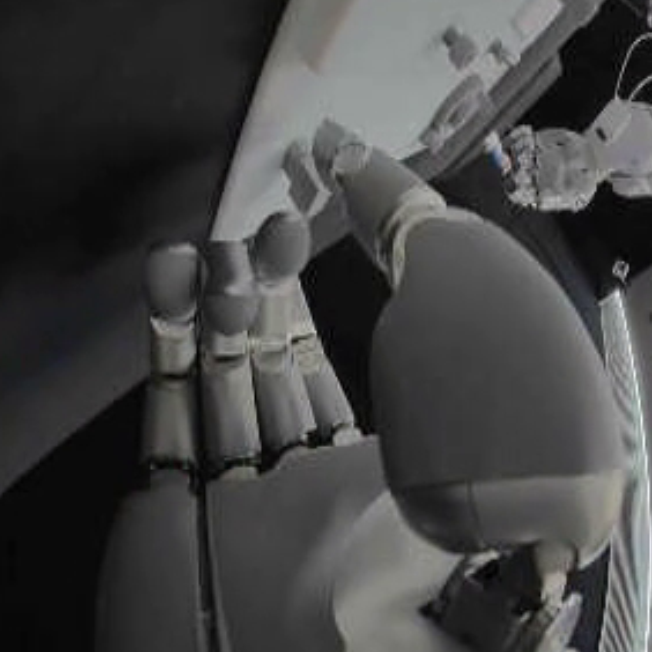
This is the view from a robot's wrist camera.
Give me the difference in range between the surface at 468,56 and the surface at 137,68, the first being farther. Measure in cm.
4.1 cm

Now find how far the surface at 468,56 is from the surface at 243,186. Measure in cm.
11.5 cm

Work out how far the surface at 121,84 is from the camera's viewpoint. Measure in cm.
6.3 cm

